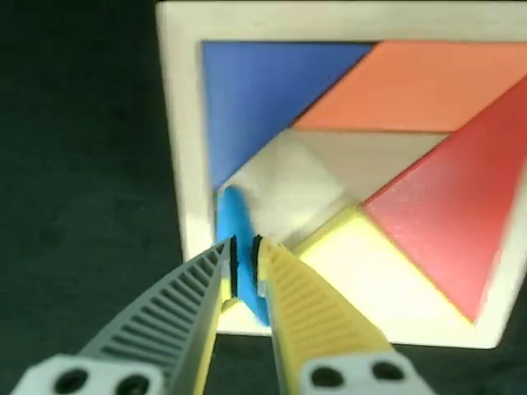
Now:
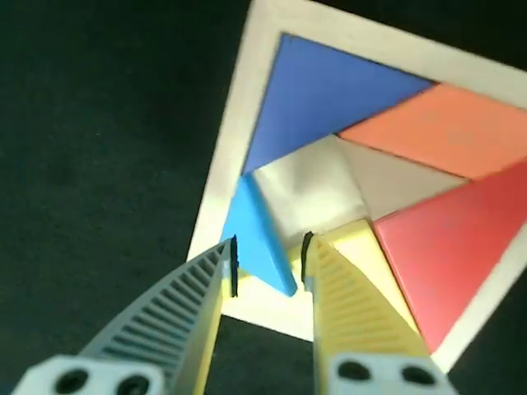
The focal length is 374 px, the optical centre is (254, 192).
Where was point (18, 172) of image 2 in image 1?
[16, 237]
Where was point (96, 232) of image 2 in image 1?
[104, 275]
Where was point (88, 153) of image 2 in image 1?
[72, 202]
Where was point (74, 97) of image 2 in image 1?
[41, 153]
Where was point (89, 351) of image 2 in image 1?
on the gripper
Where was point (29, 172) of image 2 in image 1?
[25, 235]
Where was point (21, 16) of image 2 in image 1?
out of view
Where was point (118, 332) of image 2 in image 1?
on the gripper
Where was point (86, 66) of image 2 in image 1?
[41, 120]
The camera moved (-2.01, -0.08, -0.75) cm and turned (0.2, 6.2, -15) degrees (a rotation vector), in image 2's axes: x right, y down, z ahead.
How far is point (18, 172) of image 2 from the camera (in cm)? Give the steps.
Same point in image 1: (16, 237)
Lens distortion: small
Corrected for the turn = (16, 237) rotated by (-0.2, -6.2, 15) degrees = (-49, 168)
Parallax in x = -49 - 18 = -67 px
Pixels from centre = -49 - 254 = -303 px
Depth = (focal length * move right - pixels from centre * move ahead) / parallax = (374 * (-2.01) - (-303) * (-0.75)) / (-67) = (-751.74 - 227.25) / (-67) = -978.99 / (-67) = 14.6 cm
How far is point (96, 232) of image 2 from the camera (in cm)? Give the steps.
Same point in image 1: (104, 275)
Lens distortion: small
Corrected for the turn = (104, 275) rotated by (-0.2, -6.2, 15) degrees = (37, 231)
Parallax in x = 37 - 96 = -59 px
Pixels from centre = 37 - 254 = -217 px
Depth = (focal length * move right - pixels from centre * move ahead) / parallax = (374 * (-2.01) - (-217) * (-0.75)) / (-59) = (-751.74 - 162.75) / (-59) = -914.49 / (-59) = 15.5 cm
